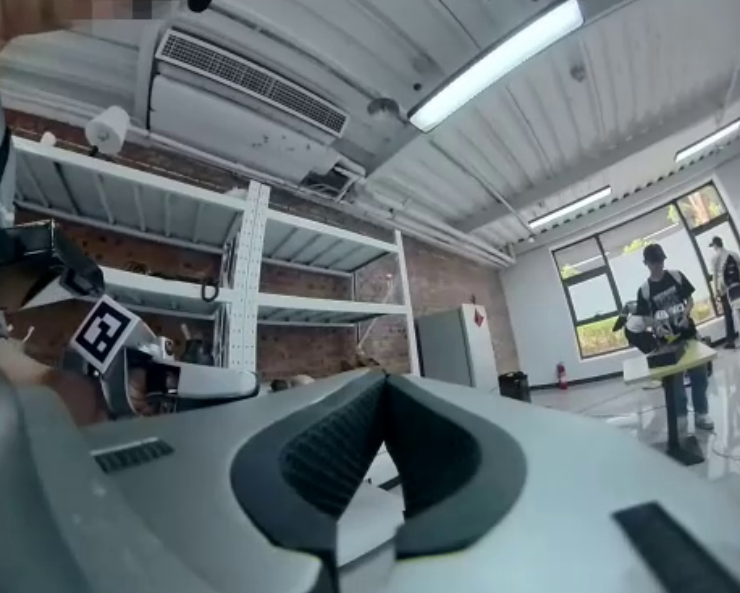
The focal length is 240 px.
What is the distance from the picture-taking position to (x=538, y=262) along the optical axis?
4232 mm

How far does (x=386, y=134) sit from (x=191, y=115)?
4.972 feet

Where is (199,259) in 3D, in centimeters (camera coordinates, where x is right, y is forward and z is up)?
(-110.0, 140.4, 20.3)

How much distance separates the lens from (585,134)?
5.460ft

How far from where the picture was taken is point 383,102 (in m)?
1.13

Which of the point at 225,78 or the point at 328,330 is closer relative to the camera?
the point at 225,78

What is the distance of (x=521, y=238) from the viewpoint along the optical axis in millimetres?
4233

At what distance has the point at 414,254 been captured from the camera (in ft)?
9.63

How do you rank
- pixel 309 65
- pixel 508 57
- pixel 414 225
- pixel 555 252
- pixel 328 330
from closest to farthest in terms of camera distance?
1. pixel 508 57
2. pixel 309 65
3. pixel 328 330
4. pixel 414 225
5. pixel 555 252

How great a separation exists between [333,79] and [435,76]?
73.5cm

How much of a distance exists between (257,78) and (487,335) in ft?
9.28

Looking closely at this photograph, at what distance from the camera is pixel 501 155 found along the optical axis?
2.08 metres

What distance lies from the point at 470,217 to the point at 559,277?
2.43 metres

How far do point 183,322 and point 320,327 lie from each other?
0.95 m

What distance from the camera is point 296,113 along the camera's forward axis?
124.8 cm

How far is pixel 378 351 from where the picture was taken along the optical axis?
7.348 ft

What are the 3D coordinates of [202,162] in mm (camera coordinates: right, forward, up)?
(-1298, 1490, 960)

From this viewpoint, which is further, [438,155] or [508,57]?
[438,155]

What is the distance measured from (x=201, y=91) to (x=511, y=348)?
5.41 meters

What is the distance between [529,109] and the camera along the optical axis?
1.48 m

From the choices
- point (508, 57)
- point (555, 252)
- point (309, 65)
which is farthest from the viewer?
point (555, 252)

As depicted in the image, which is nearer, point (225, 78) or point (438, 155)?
point (225, 78)

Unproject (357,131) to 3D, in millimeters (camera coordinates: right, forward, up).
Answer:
(-120, 1761, 1372)
